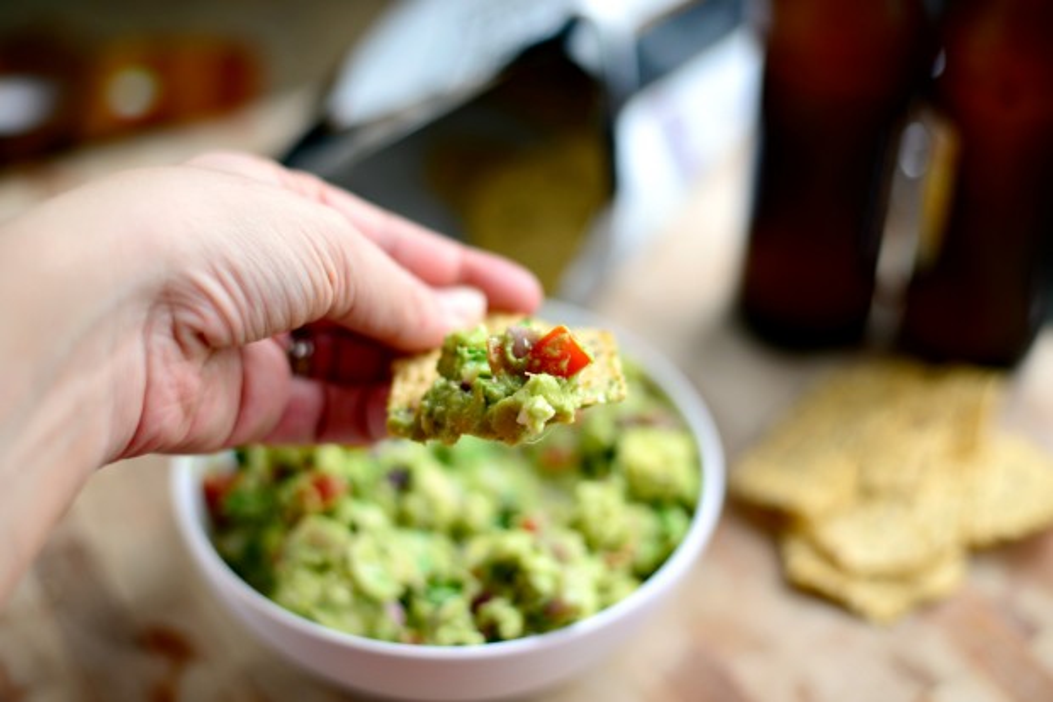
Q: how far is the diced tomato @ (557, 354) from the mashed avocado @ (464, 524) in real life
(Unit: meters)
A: That's roughly 0.094 m.
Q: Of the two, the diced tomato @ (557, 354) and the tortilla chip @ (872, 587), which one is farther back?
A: The more distant is the tortilla chip.
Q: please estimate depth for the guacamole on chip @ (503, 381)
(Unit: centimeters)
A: 39.0 cm from the camera.
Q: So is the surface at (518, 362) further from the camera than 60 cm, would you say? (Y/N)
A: N
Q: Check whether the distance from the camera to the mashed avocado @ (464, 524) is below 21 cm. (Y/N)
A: N
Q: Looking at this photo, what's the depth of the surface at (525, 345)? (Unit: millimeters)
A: Its depth is about 390 mm.
